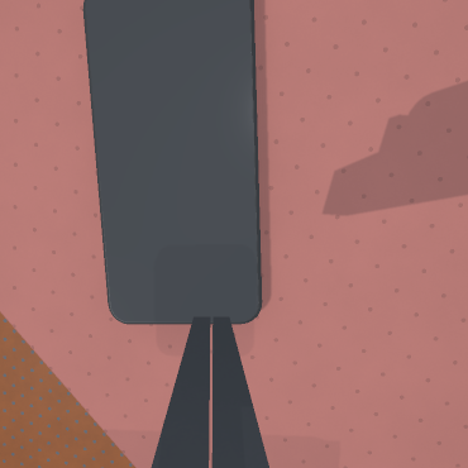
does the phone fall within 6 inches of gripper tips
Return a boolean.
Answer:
True
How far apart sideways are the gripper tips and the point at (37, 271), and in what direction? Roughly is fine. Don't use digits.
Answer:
Four inches left.
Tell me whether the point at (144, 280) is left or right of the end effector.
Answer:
Left.
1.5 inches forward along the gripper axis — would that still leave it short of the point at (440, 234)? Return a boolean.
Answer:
True
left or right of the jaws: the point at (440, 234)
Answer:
Right.
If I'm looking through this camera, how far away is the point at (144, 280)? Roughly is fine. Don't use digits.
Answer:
Eight inches.
